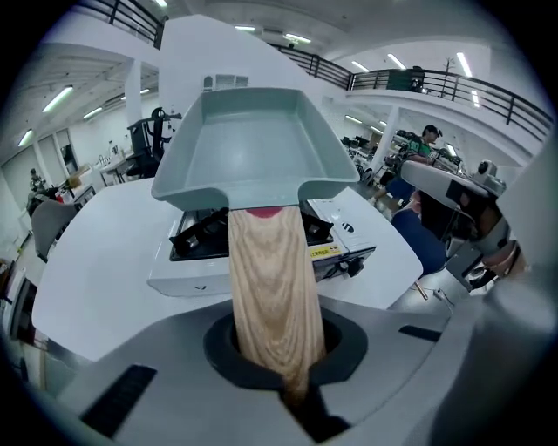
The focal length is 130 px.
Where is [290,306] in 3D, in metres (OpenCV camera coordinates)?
(0.006, 0.041, 0.059)

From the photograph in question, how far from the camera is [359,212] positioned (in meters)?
0.43

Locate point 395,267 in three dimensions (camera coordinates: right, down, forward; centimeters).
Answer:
(30.9, 11.5, 26.9)

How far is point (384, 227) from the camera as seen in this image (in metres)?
0.39

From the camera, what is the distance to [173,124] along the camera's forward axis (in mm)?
1755

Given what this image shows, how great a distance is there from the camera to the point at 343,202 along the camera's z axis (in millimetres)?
460

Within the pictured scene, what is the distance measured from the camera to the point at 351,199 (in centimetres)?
49.3

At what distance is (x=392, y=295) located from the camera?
217 millimetres

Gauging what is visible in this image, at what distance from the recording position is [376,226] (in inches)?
15.17

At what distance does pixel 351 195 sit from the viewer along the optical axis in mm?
515
